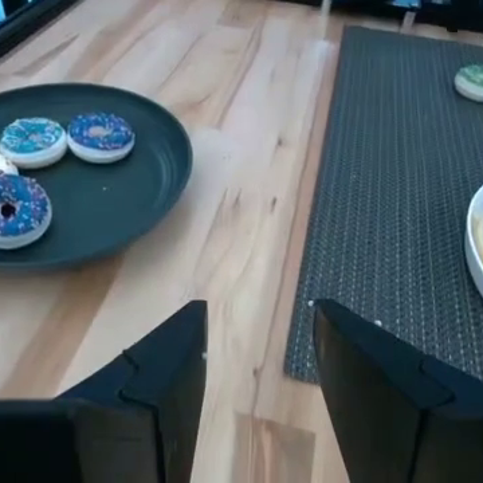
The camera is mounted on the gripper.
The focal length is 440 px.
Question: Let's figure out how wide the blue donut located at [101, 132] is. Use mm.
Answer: Probably around 47 millimeters.

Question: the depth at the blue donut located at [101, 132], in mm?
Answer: It's about 325 millimeters away.

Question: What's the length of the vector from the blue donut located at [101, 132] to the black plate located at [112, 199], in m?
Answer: Close to 0.060 meters.

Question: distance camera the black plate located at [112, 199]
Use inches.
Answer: I'd say 11.9 inches.

